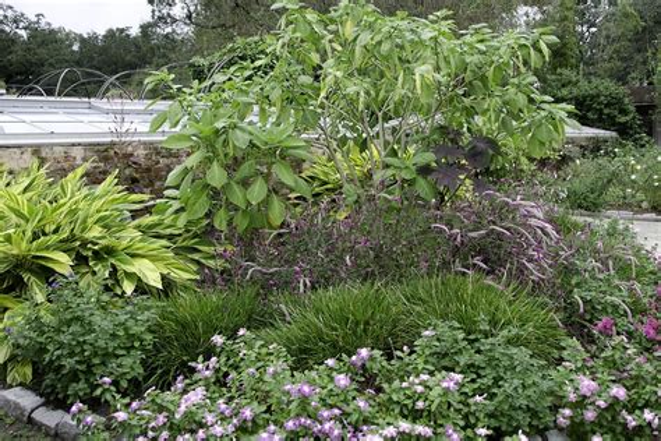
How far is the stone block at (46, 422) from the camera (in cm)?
263.5
